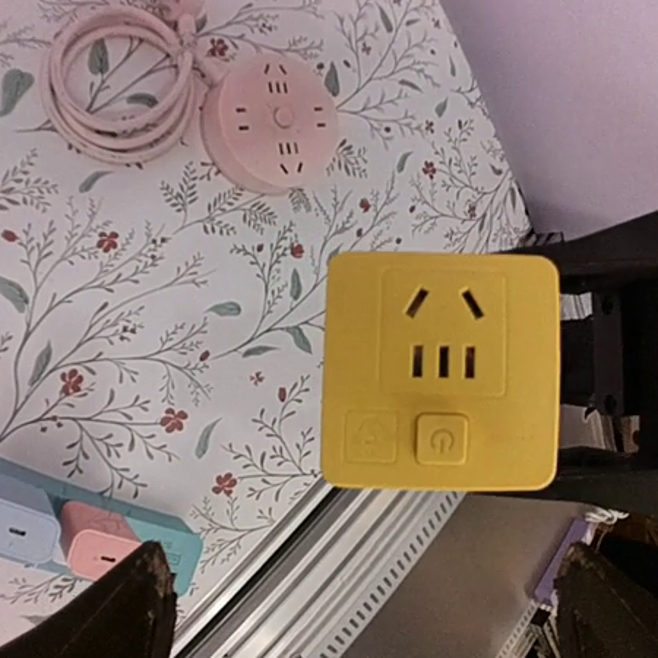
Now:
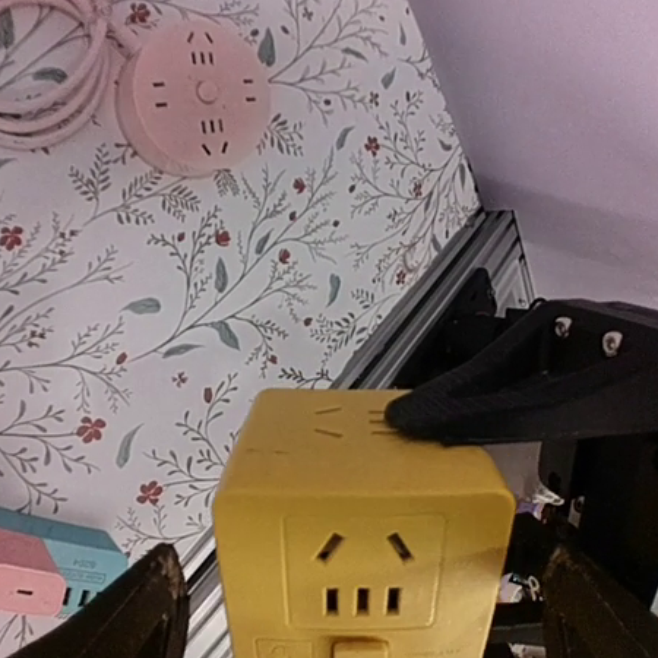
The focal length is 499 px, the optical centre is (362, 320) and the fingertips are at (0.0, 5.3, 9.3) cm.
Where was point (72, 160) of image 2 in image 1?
[163, 175]
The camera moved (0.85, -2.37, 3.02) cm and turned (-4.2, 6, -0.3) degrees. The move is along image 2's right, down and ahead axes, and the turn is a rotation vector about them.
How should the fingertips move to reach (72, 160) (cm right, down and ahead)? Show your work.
Same point in image 1: (163, 175)
Lens distortion: too large to triangulate
Depth by eye ≈ 24.5 cm
Right of the camera ≈ -16.8 cm
Down from the camera ≈ -9.2 cm
From the fingertips = (right, down, depth) − fingertips = (-16.8, -9.2, 24.5) − (0.0, 5.3, 9.3) = (-16.8, -14.5, 15.2) cm
Is that point where the fingertips would close? no
